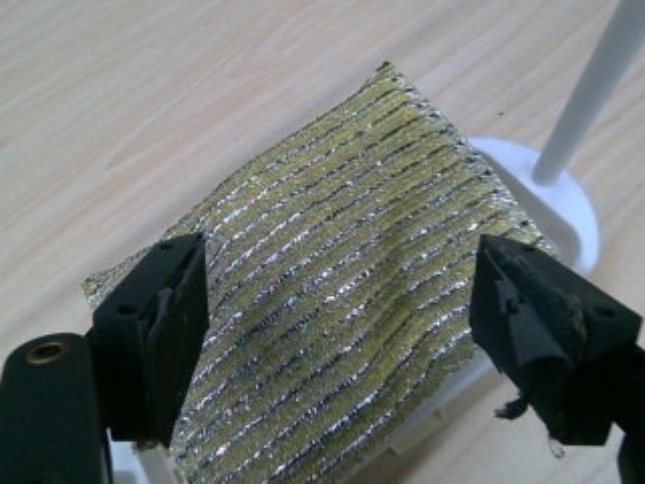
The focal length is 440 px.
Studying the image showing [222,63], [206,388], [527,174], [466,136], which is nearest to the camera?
[206,388]

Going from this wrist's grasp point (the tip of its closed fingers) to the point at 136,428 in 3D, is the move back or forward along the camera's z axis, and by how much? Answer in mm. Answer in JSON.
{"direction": "back", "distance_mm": 46}

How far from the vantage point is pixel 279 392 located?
0.122 metres

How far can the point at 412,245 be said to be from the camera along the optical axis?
0.132 m

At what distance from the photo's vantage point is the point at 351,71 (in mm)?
199

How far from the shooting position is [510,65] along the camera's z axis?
189 mm

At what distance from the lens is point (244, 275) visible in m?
0.131

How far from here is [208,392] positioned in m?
0.118

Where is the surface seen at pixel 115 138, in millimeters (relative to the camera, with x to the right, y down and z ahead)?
(-99, -50, 204)

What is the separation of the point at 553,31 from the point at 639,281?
11.4cm

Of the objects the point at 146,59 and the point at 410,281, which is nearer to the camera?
the point at 410,281

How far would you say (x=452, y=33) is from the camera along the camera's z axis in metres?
0.200

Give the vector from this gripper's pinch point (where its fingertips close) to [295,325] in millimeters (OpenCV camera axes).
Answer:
(-12, 17, 13)

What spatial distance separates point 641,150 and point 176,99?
0.643ft

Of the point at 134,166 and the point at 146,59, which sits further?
the point at 146,59

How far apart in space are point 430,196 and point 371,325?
0.044 meters

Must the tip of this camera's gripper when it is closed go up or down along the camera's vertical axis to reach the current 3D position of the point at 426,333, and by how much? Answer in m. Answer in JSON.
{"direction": "down", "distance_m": 0.018}

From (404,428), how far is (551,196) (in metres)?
0.087

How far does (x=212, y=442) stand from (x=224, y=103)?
0.481ft

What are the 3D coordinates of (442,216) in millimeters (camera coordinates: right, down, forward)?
(36, -8, 134)

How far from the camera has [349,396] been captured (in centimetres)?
12.0

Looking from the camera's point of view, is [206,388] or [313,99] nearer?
[206,388]

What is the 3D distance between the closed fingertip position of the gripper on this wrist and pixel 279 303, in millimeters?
26

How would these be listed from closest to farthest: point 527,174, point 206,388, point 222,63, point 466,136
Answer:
point 206,388 → point 527,174 → point 466,136 → point 222,63

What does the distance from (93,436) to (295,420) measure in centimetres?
7.8

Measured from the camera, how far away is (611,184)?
0.531ft

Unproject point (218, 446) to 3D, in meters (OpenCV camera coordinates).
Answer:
(-0.029, 0.057, 0.120)
